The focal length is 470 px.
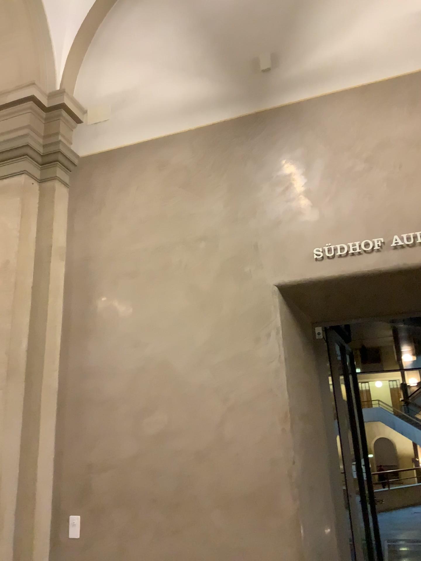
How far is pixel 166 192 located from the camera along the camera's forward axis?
3.90m

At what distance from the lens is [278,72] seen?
12.7 feet

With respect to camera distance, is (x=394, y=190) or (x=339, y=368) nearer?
(x=394, y=190)

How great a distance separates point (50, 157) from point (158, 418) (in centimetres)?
244

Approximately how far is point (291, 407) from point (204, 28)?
3.43 metres

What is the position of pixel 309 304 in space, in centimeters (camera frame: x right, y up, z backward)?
(76, -23, -356)

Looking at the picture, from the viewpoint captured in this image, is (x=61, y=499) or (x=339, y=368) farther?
(x=339, y=368)

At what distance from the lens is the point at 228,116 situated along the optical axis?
12.9 feet

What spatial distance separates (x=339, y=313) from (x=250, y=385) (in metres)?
1.01

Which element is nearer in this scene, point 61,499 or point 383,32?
point 61,499

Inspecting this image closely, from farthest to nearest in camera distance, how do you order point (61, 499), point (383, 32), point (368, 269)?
point (383, 32)
point (61, 499)
point (368, 269)

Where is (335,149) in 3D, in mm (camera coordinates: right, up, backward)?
(946, 943, -3508)

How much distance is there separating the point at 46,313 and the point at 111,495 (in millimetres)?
1480

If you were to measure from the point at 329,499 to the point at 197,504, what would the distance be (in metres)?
0.98

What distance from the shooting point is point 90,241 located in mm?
4004

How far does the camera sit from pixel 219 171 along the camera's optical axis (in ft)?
12.4

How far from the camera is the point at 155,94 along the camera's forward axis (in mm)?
4246

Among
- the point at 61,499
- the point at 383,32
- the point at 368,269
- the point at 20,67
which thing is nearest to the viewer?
the point at 368,269

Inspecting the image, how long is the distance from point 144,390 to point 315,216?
5.88 ft

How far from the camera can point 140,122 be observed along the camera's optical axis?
4.21 metres

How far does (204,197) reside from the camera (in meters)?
3.77

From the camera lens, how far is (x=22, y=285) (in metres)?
3.73

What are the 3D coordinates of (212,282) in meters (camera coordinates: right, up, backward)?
(0.02, -0.06, -3.53)
